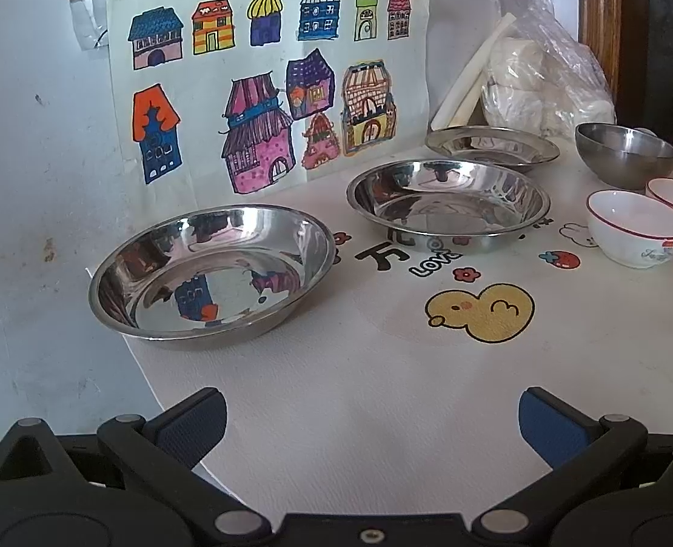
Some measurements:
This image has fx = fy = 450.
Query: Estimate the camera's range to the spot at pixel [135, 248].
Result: About 0.324 m
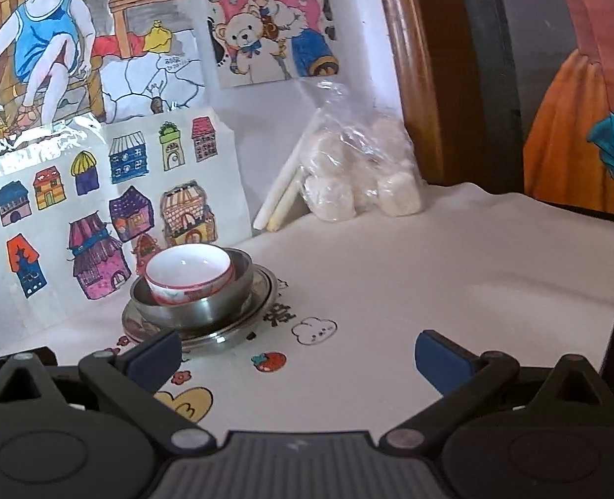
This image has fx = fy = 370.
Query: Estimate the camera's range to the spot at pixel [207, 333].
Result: About 0.319 m
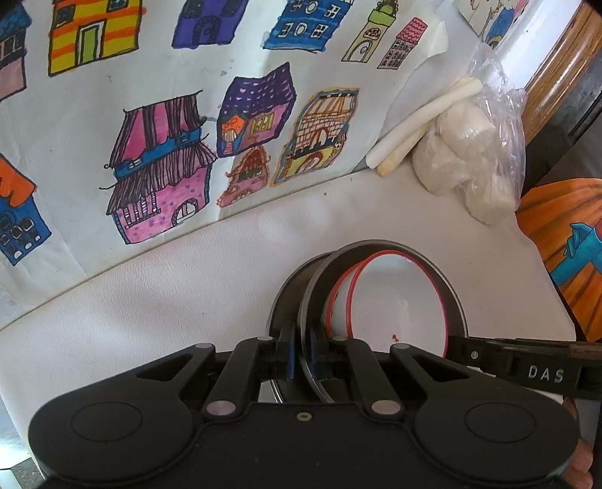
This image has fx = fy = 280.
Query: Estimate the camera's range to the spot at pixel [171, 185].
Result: About 0.170 m
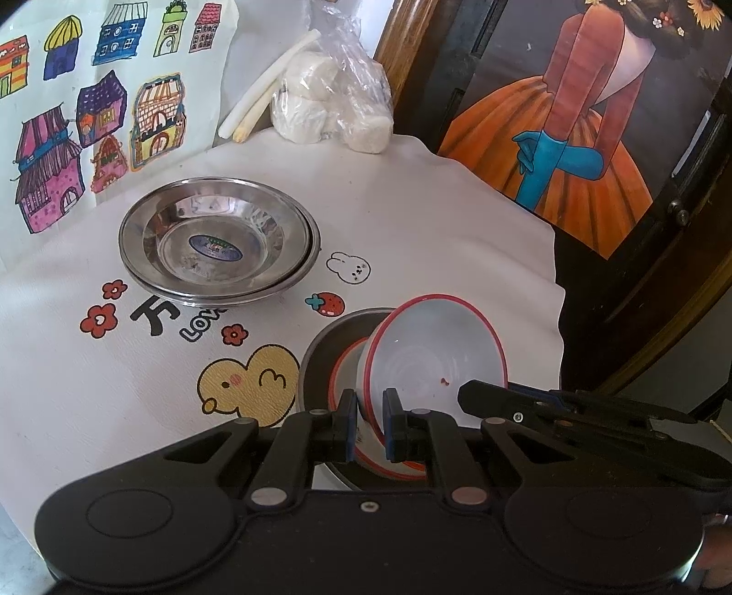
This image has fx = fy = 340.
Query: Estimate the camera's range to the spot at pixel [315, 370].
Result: About 0.182 m
